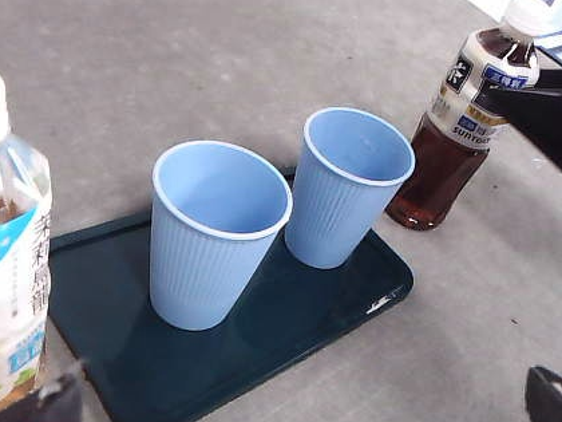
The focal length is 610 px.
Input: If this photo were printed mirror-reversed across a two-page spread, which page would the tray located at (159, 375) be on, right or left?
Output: Right.
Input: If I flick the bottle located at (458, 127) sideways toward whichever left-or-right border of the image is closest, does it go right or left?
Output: Right.
